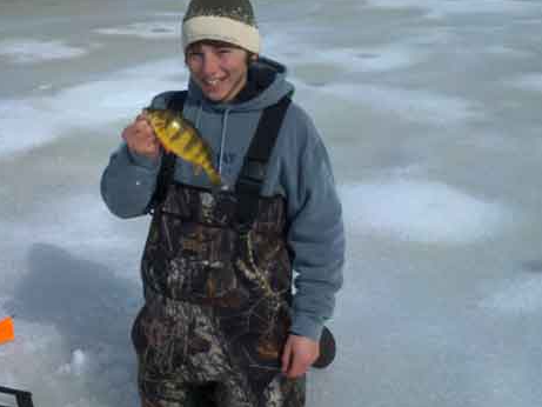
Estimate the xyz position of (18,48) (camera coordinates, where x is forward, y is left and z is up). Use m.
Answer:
(6.52, 2.26, 1.39)

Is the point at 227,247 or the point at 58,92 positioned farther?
the point at 58,92

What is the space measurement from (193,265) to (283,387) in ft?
1.39

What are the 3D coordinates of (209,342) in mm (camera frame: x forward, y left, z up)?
(2006, 167, -381)

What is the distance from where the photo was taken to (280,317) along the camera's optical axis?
202 centimetres

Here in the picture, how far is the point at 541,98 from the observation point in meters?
5.24

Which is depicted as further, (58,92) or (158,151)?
(58,92)

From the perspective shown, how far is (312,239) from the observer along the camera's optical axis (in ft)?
6.47

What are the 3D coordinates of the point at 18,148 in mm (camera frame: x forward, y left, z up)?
(4292, 1496, 326)

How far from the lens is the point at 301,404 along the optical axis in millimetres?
2137

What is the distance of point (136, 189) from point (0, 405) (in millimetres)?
869

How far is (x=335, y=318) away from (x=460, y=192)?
1338 millimetres

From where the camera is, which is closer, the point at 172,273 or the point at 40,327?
the point at 172,273

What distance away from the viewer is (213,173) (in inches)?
69.0

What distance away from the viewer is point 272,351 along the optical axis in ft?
6.57

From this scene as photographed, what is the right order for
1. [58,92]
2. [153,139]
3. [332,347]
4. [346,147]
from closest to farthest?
[153,139] → [332,347] → [346,147] → [58,92]

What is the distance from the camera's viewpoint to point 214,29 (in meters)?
1.80

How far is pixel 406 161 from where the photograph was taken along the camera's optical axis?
13.7 feet

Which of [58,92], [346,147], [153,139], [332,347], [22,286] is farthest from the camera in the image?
[58,92]

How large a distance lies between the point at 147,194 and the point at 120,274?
116 cm

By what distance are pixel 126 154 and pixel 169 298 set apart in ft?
1.36

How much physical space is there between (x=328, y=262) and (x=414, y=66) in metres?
4.29

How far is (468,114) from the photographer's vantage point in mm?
4917
